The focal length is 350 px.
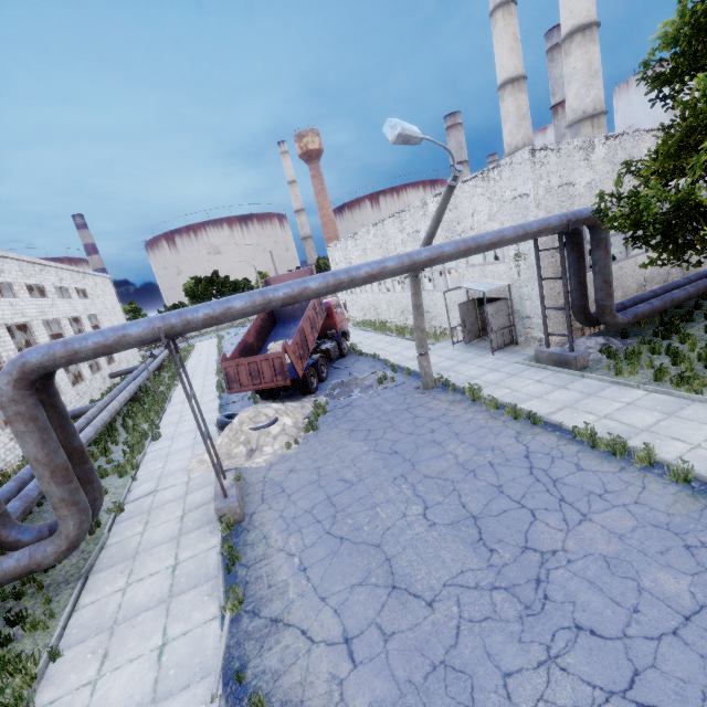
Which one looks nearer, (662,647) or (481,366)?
(662,647)

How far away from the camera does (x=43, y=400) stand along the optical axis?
796cm

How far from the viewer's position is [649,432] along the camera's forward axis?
838 cm

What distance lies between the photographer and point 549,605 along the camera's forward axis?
5.19m

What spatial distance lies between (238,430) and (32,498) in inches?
240

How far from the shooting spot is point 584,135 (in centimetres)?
2884

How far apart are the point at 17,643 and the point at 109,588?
1.58m

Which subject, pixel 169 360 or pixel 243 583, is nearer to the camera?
pixel 243 583

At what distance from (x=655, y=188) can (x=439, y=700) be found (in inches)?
472

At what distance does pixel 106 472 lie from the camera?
13.3 metres

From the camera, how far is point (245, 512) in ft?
30.2

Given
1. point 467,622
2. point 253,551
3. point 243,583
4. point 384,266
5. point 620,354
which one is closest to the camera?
point 467,622

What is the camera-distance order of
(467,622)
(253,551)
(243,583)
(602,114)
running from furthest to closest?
1. (602,114)
2. (253,551)
3. (243,583)
4. (467,622)

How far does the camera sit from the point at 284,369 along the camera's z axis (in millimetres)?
14242

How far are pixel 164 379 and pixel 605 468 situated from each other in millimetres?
31314

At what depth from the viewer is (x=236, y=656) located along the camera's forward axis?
559 centimetres

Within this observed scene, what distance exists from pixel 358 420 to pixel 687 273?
18283 millimetres

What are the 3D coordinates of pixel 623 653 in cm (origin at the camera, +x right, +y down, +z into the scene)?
(339, 376, 444)

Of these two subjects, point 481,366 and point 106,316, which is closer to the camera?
point 481,366

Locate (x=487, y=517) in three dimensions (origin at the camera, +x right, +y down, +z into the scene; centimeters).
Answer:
(269, 328, 708)

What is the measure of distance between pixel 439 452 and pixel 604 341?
29.0 ft

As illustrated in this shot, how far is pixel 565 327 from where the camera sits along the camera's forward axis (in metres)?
15.1

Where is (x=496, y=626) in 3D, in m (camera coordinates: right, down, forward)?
(2.06, 3.94, 5.09)
